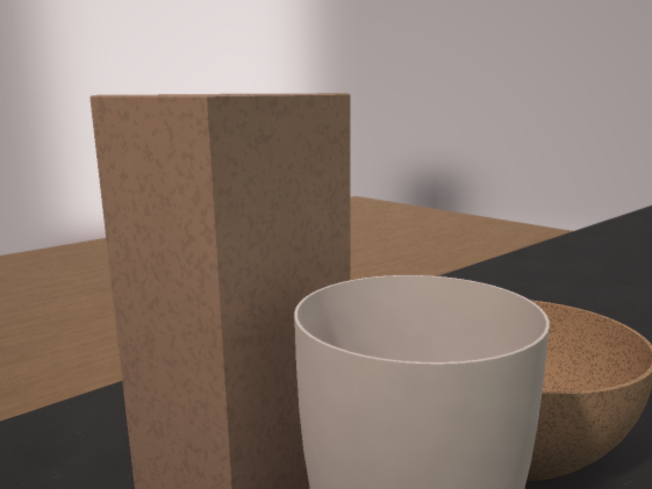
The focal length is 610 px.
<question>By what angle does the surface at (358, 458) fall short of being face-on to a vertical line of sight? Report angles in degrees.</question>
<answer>87 degrees</answer>
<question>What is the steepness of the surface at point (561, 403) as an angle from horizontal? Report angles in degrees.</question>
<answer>89 degrees</answer>
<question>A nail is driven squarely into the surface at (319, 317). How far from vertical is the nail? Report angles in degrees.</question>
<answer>90 degrees</answer>
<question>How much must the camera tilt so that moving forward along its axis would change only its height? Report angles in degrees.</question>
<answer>76 degrees</answer>
